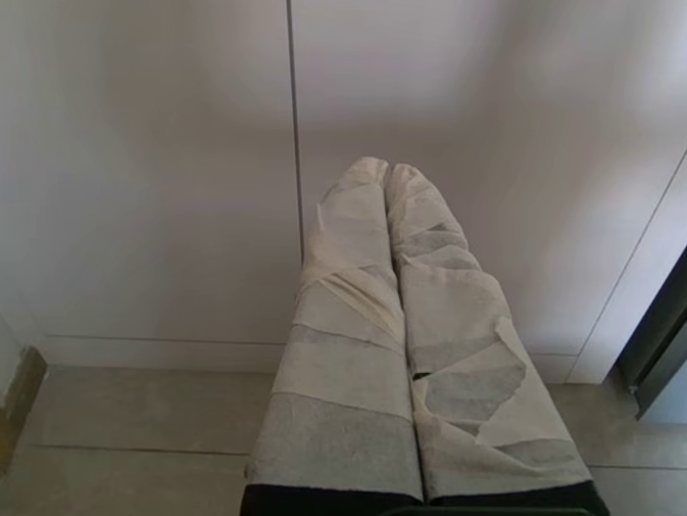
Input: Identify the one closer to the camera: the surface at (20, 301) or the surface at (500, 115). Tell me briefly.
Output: The surface at (500, 115) is closer to the camera.
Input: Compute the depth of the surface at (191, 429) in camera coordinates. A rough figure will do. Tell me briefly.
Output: The surface at (191, 429) sits about 1102 mm away.
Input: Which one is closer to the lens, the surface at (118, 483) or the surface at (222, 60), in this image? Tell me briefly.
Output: Closer: the surface at (222, 60)
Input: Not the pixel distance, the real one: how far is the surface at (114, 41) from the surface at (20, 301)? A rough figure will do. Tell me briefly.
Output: approx 526 mm
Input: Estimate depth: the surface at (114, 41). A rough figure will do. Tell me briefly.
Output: The camera is 644 mm from the surface at (114, 41).
